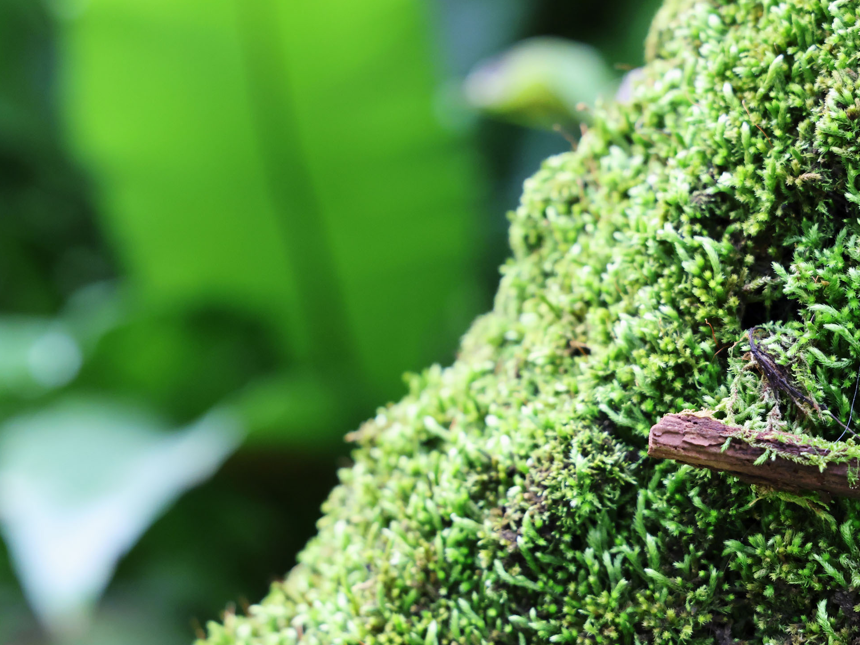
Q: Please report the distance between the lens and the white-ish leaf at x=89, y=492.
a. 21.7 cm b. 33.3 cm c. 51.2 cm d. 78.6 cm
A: c. 51.2 cm
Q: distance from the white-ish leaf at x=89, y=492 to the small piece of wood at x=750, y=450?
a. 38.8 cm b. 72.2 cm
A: a. 38.8 cm
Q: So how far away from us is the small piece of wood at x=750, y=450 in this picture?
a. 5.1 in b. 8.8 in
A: b. 8.8 in
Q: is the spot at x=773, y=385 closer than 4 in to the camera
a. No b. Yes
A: a. No
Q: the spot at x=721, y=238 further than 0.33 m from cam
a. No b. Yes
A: a. No
